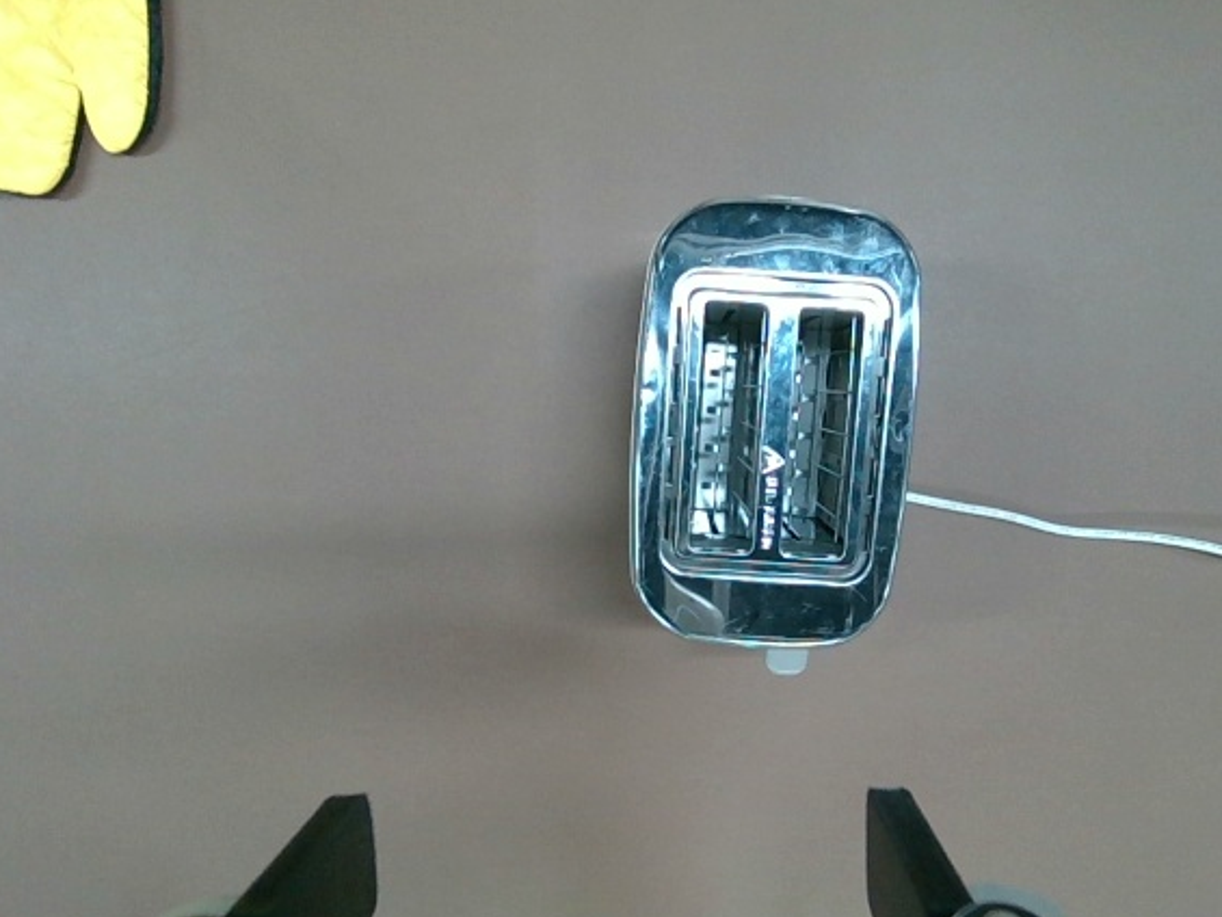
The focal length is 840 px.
The toaster @ <773, 405> is approximately 15.5 cm in width.
The estimate for the length of the toaster @ <773, 405> is 24.7 cm.
From the viewpoint of this photo, the toaster @ <773, 405> is 46.0 cm away.
